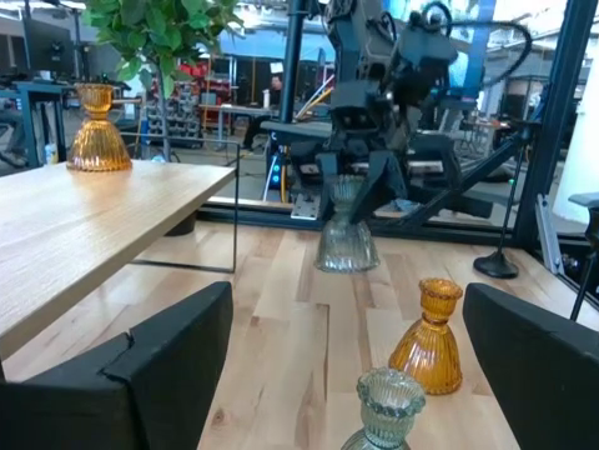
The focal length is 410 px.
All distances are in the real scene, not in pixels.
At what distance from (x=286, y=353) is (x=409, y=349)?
119mm

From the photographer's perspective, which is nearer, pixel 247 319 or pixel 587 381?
pixel 587 381

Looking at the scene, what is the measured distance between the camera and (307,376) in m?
0.36

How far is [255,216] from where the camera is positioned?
0.71 meters

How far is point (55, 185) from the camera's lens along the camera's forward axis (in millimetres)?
403

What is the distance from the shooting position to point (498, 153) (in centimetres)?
67.4

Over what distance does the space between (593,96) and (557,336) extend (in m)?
3.39

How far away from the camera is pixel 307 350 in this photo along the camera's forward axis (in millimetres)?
400

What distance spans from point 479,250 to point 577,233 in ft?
0.60

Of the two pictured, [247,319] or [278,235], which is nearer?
[247,319]

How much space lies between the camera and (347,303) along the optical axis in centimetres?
49.0

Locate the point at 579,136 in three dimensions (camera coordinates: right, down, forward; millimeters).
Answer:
(1995, -626, 2781)

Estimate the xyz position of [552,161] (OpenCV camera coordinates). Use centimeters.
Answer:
(42.6, -10.6, 66.0)

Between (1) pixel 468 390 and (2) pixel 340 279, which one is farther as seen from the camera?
(2) pixel 340 279

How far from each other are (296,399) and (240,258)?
10.72 inches

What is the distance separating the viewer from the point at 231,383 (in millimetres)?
351

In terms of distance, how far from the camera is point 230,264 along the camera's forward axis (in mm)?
561

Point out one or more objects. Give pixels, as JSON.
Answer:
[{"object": "table", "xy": [46, 86]}]
